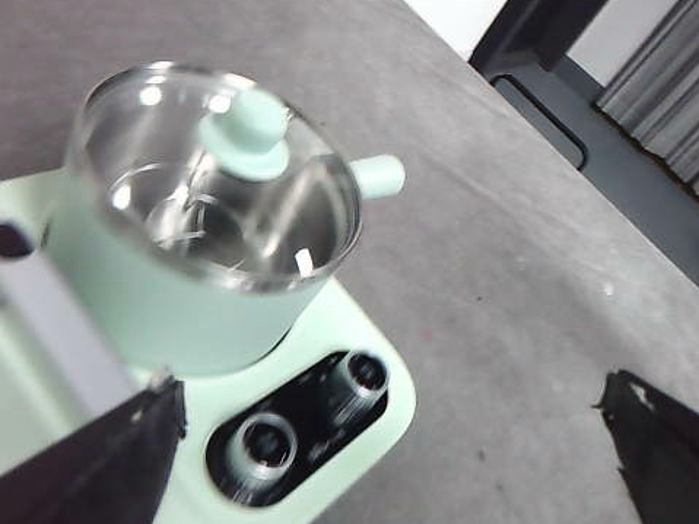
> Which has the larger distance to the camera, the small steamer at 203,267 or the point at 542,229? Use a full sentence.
Seen from the camera, of the small steamer at 203,267 and the point at 542,229 the further one is the point at 542,229.
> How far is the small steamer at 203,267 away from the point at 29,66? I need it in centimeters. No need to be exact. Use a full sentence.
The direct distance between the small steamer at 203,267 and the point at 29,66 works out to 34 cm.
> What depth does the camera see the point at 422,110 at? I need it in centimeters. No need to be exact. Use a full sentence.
In this image, the depth of the point at 422,110 is roughly 81 cm.
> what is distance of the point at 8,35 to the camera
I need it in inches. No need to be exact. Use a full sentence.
The point at 8,35 lies at roughly 22 in from the camera.
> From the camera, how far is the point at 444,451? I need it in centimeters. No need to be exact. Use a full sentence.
Along the camera's viewing axis, the point at 444,451 is 50 cm out.
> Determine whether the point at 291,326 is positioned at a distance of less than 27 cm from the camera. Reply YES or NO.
NO
